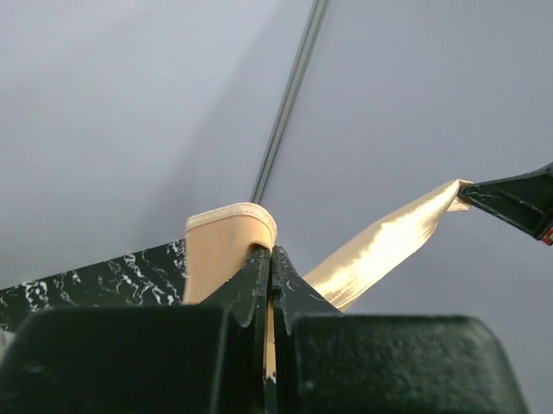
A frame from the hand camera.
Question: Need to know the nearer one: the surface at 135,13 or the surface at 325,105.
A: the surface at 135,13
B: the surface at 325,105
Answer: A

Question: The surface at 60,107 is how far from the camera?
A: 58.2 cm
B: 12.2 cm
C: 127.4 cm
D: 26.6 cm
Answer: A

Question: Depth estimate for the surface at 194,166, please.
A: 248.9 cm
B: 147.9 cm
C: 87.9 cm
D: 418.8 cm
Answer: C

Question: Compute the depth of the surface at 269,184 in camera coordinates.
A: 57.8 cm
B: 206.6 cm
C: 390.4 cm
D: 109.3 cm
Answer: D

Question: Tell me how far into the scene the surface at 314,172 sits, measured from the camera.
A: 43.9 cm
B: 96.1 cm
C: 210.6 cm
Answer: B

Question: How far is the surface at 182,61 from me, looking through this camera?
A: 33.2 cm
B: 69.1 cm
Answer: B

